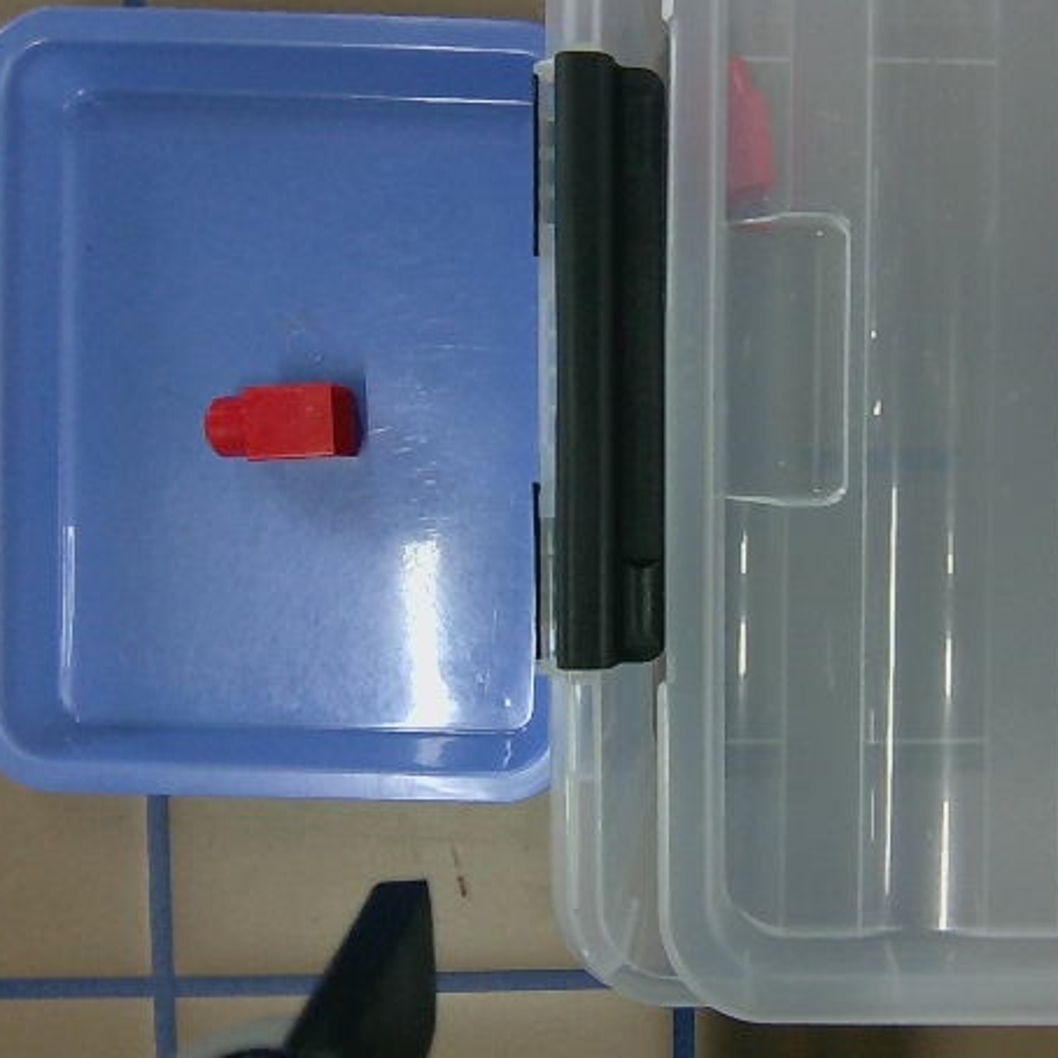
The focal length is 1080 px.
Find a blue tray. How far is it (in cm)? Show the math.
Pixel: (229, 201)
Edges: (258, 15), (258, 793)
Apparent size = 793 − 15 = 778 px
Actual size ≈ 33.5 cm
Depth = focal length × actual size ÷ apparent size = 1080 × 33.5 ÷ 778 = 46.5 cm
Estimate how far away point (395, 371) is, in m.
0.483
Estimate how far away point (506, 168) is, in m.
0.482
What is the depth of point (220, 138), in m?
0.479
